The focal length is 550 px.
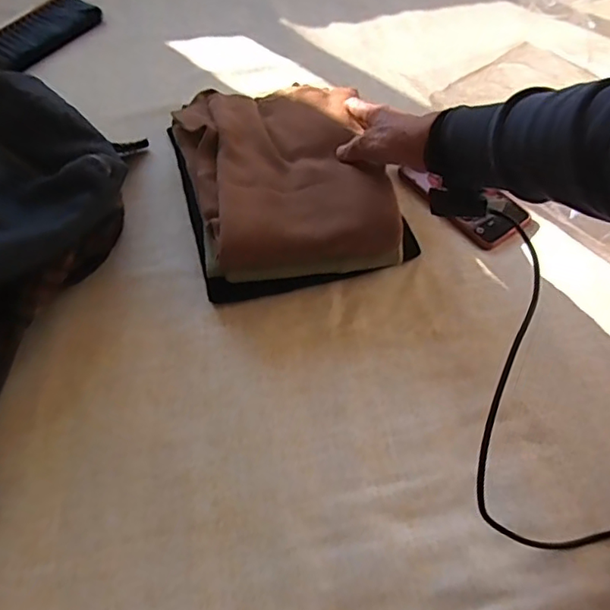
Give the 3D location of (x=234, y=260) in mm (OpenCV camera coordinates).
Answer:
(-74, -47, 579)

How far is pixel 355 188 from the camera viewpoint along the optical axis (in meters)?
0.616

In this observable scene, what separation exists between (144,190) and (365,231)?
0.980 ft

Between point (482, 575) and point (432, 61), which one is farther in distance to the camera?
point (432, 61)

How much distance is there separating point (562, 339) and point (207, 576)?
16.11 inches

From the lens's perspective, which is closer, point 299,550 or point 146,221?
point 299,550

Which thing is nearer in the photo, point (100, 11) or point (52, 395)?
point (52, 395)

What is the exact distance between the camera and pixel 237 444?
0.515m

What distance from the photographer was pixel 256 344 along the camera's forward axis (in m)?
0.584

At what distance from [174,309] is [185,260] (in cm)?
7.0

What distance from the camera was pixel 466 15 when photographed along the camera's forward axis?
912 mm

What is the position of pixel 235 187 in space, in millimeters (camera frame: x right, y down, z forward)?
(-77, -131, 608)

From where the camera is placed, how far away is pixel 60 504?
0.476 meters

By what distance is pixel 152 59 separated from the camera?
2.843ft

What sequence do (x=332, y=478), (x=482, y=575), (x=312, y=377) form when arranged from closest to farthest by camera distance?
(x=482, y=575), (x=332, y=478), (x=312, y=377)

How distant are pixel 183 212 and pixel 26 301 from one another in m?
0.219

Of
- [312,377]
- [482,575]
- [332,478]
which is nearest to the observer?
[482,575]

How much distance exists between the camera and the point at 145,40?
2.944 ft

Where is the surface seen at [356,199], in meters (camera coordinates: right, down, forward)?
(0.057, -0.117, 0.607)

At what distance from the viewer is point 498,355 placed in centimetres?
56.3

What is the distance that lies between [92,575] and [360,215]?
41.8 cm

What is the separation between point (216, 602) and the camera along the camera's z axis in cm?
43.5

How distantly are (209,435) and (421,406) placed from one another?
0.681 ft
